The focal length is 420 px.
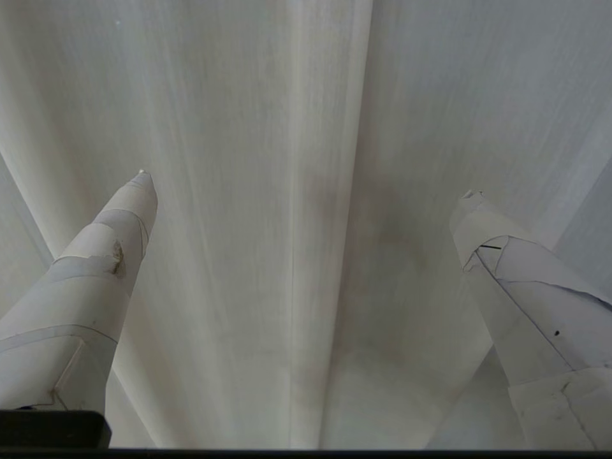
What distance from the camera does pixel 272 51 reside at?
0.161 m

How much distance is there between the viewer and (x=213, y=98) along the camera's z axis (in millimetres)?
172

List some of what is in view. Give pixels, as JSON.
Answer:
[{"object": "curtains", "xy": [266, 114]}]

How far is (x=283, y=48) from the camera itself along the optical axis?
0.161 m

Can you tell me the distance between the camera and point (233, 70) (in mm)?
165

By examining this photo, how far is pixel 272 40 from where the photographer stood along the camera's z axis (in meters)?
0.160

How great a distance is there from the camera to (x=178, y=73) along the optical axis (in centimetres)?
16.5

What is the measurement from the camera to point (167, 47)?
16.0cm

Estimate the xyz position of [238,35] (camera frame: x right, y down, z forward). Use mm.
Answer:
(-26, -74, 157)

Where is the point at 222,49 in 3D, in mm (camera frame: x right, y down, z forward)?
(-33, -70, 160)

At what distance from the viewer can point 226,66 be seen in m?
0.164
